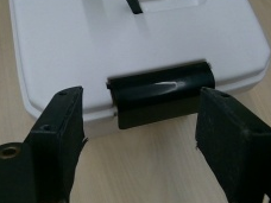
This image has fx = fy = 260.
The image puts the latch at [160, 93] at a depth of 16.6 centimetres.
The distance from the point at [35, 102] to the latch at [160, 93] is 7.8 centimetres.
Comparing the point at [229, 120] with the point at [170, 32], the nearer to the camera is the point at [229, 120].
